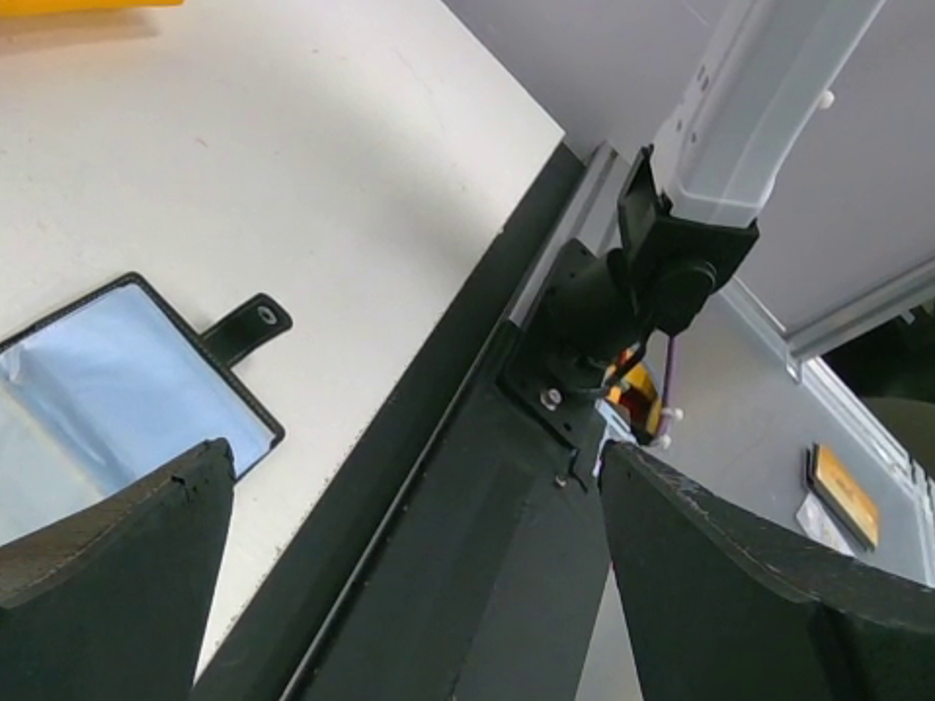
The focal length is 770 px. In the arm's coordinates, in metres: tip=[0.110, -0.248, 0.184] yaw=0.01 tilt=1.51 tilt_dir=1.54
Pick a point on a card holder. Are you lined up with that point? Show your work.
Card holder: at (8, 442)
Spot straight below the gripper: (110, 651)
Gap right in the image ~ -0.053 m
Gap up in the image ~ 0.064 m
Image right, in the arm's axes = (cos(yaw), sin(yaw)) = (cos(0.01), sin(0.01)) = (1.000, 0.010)
Image up, in the arm's axes = (-sin(yaw), cos(yaw)) = (-0.010, 1.000)
Move = gap right * image right + gap up * image up = -0.053 * (1.000, 0.010) + 0.064 * (-0.010, 1.000) = (-0.054, 0.063) m
New position = tip + move = (0.110, -0.248) + (-0.054, 0.063) = (0.056, -0.185) m
Length of the move = sqrt((-0.054)**2 + 0.063**2) = 0.083 m
Lined up (within 0.02 m)? 0.083 >= 0.02, so no
